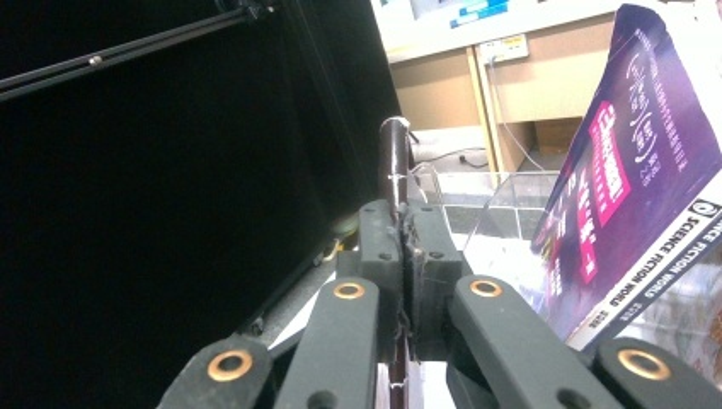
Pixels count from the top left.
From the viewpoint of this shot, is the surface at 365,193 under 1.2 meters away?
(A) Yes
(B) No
(B) No
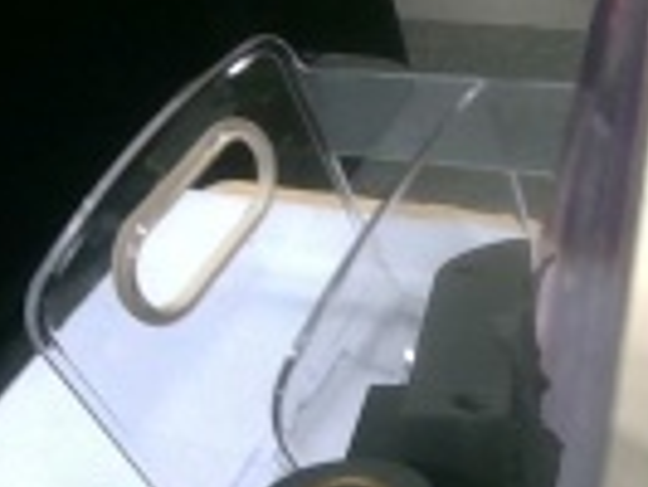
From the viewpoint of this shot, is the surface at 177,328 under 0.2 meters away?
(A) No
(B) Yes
(A) No
